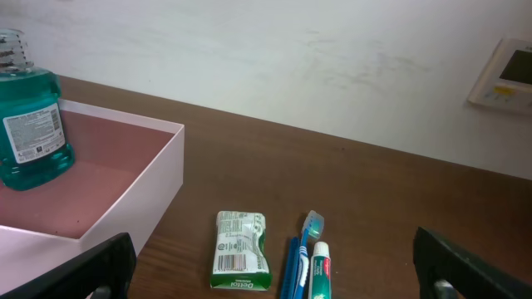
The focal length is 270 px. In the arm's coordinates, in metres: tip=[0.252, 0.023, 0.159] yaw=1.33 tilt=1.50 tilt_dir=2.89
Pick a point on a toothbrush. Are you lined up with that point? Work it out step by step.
Toothbrush: at (314, 221)
Spot straight below the gripper: below the picture
Error right in the picture: about 0.092 m
Error up in the picture: about 0.190 m
Picture right, in the arm's axes = (cos(yaw), sin(yaw)) = (cos(1.33), sin(1.33)) = (0.238, 0.971)
Picture up, in the arm's axes = (-sin(yaw), cos(yaw)) = (-0.971, 0.238)
Move = error right * picture right + error up * picture up = 0.092 * (0.238, 0.971) + 0.190 * (-0.971, 0.238) = (-0.163, 0.135) m
Target = tip + move = (0.252, 0.023) + (-0.163, 0.135) = (0.089, 0.158) m
Length of the move = sqrt((-0.163)^2 + 0.135^2) = 0.212 m
Lined up (within 0.02 m)? 0.212 >= 0.02, so no
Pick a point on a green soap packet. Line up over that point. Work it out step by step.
Green soap packet: at (241, 269)
Spot straight below the gripper: below the picture
Error right in the picture: about 0.004 m
Error up in the picture: about 0.095 m
Picture right, in the arm's axes = (cos(yaw), sin(yaw)) = (cos(1.33), sin(1.33)) = (0.238, 0.971)
Picture up, in the arm's axes = (-sin(yaw), cos(yaw)) = (-0.971, 0.238)
Move = error right * picture right + error up * picture up = 0.004 * (0.238, 0.971) + 0.095 * (-0.971, 0.238) = (-0.091, 0.026) m
Target = tip + move = (0.252, 0.023) + (-0.091, 0.026) = (0.161, 0.049) m
Length of the move = sqrt((-0.091)^2 + 0.026^2) = 0.095 m
Lined up already (within 0.02 m)? 0.095 >= 0.02, so no
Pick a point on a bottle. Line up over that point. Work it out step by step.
Bottle: at (36, 149)
Spot straight below the gripper: below the picture
Error right in the picture: about -0.248 m
Error up in the picture: about 0.203 m
Picture right, in the arm's axes = (cos(yaw), sin(yaw)) = (cos(1.33), sin(1.33)) = (0.238, 0.971)
Picture up, in the arm's axes = (-sin(yaw), cos(yaw)) = (-0.971, 0.238)
Move = error right * picture right + error up * picture up = -0.248 * (0.238, 0.971) + 0.203 * (-0.971, 0.238) = (-0.256, -0.192) m
Target = tip + move = (0.252, 0.023) + (-0.256, -0.192) = (-0.004, -0.169) m
Length of the move = sqrt((-0.256)^2 + (-0.192)^2) = 0.320 m
Lined up already (within 0.02 m)? 0.320 >= 0.02, so no
